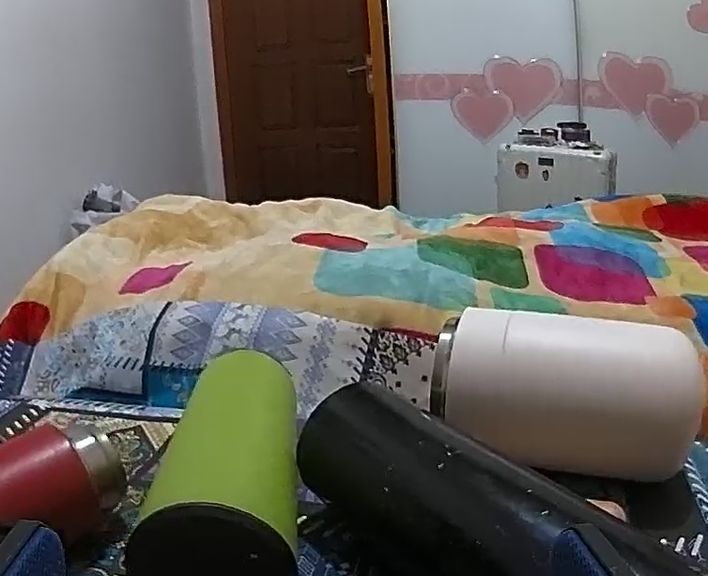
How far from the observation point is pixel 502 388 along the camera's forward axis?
0.272m

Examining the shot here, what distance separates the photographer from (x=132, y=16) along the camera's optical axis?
7.199ft

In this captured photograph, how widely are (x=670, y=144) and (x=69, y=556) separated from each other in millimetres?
2237

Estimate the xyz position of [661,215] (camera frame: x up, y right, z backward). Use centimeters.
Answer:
(15.0, 56.9, -96.7)

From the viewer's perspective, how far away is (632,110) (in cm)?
190.6

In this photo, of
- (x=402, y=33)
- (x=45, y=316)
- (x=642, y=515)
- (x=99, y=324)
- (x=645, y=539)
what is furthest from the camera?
(x=402, y=33)

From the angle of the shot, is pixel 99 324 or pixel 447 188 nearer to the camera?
pixel 99 324

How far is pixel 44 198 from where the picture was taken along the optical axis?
1.712 metres

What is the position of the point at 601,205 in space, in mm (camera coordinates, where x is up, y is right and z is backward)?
(170, 478, -1048)

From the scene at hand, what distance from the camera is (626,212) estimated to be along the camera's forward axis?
3.279ft

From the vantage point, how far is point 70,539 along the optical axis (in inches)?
9.13

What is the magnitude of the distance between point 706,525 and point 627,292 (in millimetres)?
505

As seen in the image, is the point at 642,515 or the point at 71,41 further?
the point at 71,41

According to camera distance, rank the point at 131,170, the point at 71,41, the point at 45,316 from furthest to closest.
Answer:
the point at 131,170 > the point at 71,41 > the point at 45,316

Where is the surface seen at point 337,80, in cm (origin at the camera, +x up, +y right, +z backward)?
(101.0, -6.5, -269.6)

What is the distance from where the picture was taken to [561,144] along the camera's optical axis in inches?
68.22

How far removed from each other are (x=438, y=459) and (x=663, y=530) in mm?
132

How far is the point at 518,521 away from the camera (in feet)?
0.571

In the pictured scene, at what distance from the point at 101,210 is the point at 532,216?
4.675 ft

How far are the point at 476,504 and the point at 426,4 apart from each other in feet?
7.010

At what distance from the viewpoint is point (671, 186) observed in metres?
1.941

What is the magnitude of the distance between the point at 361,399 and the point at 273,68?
2.771 meters
